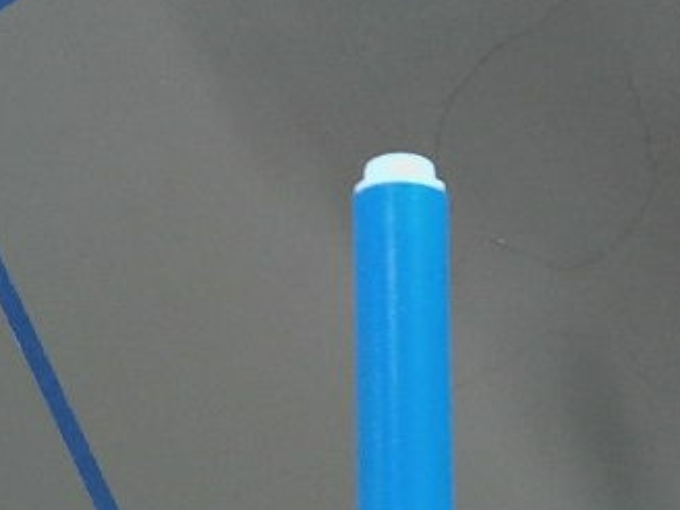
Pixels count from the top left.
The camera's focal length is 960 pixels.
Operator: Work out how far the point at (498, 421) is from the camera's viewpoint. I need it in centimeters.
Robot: 30.6cm
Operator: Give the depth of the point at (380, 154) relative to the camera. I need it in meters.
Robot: 0.302m
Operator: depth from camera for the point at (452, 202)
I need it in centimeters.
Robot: 29.7cm
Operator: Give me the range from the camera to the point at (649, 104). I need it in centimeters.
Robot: 27.4cm
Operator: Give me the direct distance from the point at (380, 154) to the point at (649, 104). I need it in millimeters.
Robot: 81mm
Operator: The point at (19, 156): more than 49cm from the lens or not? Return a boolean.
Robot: false
